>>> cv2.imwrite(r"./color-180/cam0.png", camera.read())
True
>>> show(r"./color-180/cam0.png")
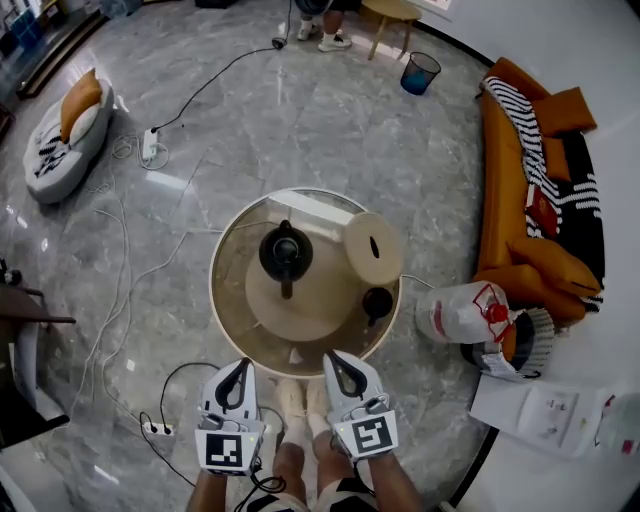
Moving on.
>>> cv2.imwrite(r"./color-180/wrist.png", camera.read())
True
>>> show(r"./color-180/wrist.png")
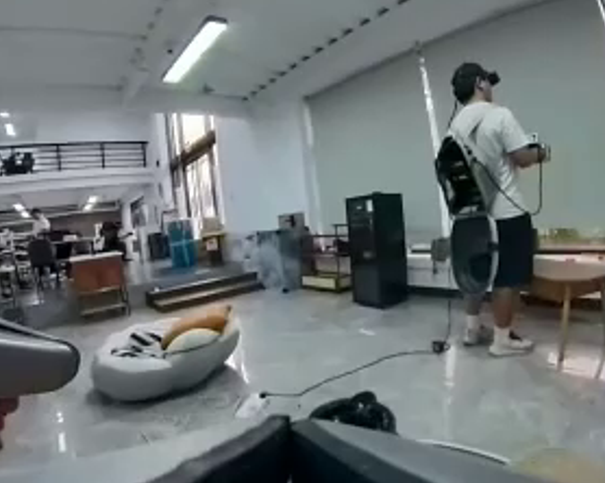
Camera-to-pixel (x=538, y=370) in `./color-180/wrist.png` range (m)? Roughly 1.43 metres.
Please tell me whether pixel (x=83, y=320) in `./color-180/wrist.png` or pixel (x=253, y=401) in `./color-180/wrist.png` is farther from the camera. Pixel (x=83, y=320) in `./color-180/wrist.png`.
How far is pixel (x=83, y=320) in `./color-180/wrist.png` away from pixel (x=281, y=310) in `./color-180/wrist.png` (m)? Roughly 2.43 metres.
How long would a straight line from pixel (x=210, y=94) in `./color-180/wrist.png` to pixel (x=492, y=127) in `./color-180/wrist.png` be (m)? Roughly 4.10 metres.
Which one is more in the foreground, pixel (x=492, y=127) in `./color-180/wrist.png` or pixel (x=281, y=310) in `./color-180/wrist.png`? Pixel (x=492, y=127) in `./color-180/wrist.png`.
